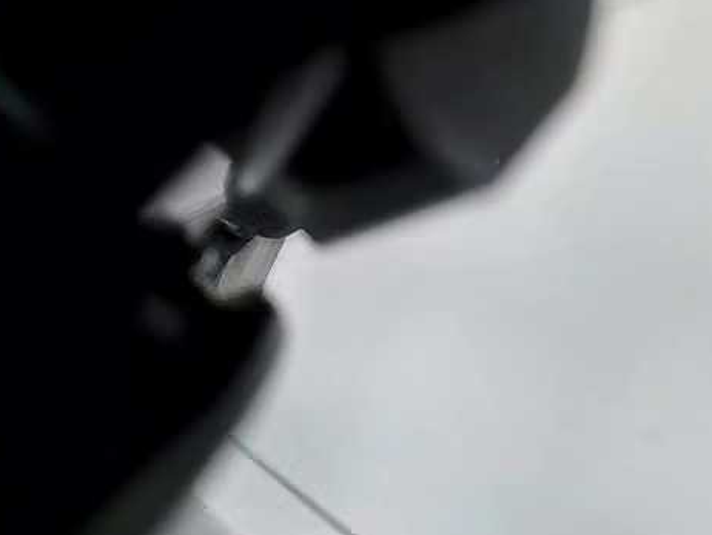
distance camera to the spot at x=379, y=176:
3.8 in.
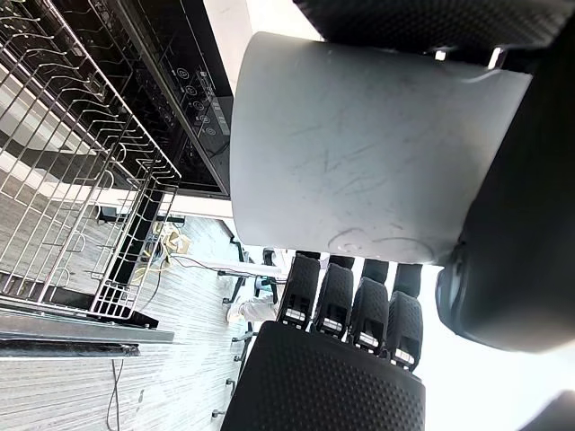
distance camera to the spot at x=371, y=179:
2.3 in.
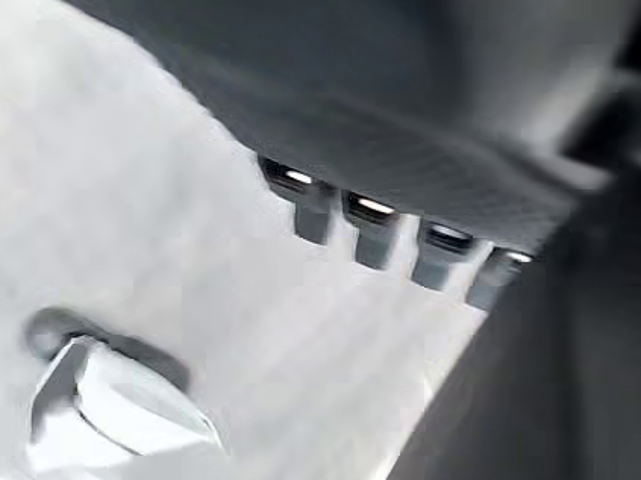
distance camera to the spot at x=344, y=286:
25.7 in.
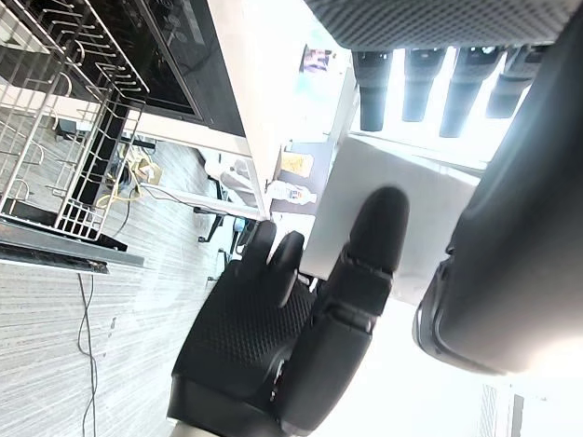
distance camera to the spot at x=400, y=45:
2.8 in.
